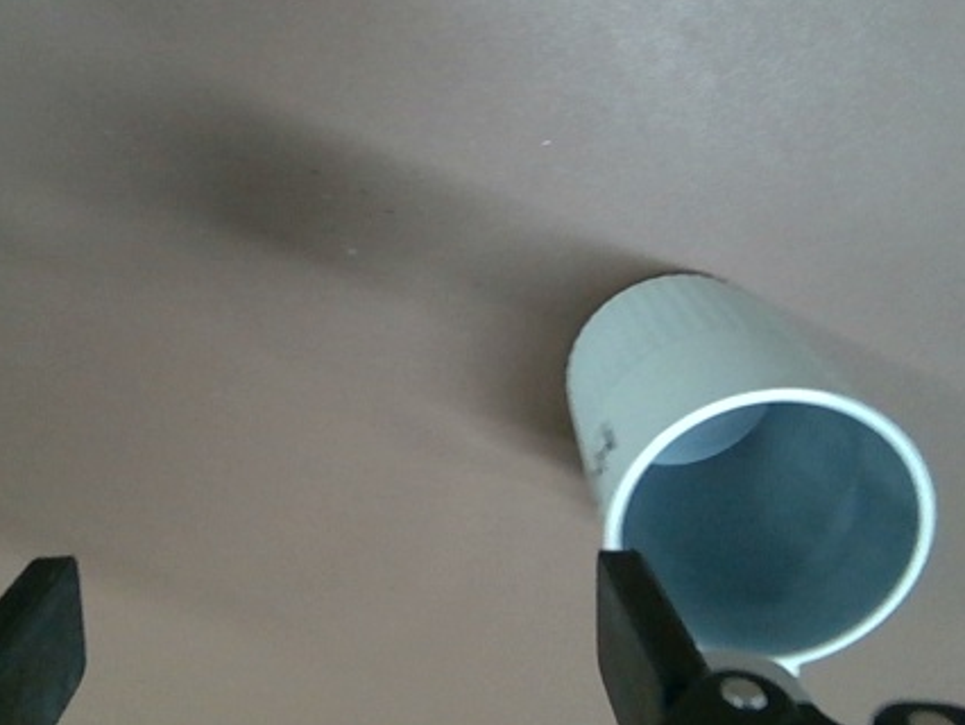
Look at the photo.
If we only count the gripper's forward direction, how far is the off-white cup located at (x=757, y=481) from the fingertips?
12.0 cm
If I wanted my jaws lined up with the off-white cup located at (x=757, y=481), how far would I slide sideways?
right: 13.0 cm
